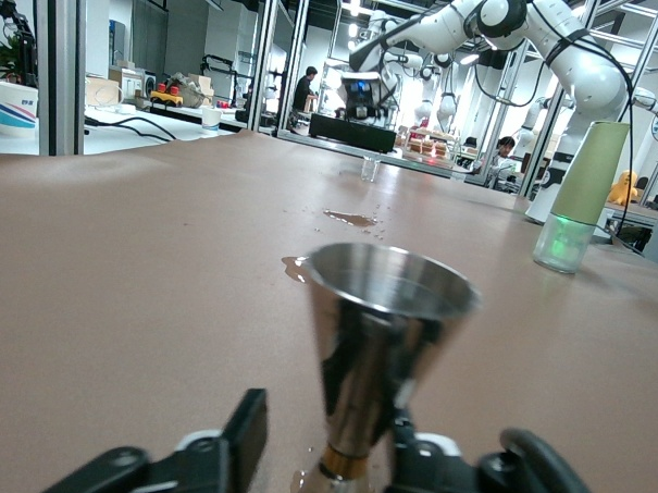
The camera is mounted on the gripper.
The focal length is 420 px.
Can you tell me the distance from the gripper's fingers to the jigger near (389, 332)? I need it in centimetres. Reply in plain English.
The straight-line distance between the gripper tips and the jigger near (389, 332) is 8.1 cm.
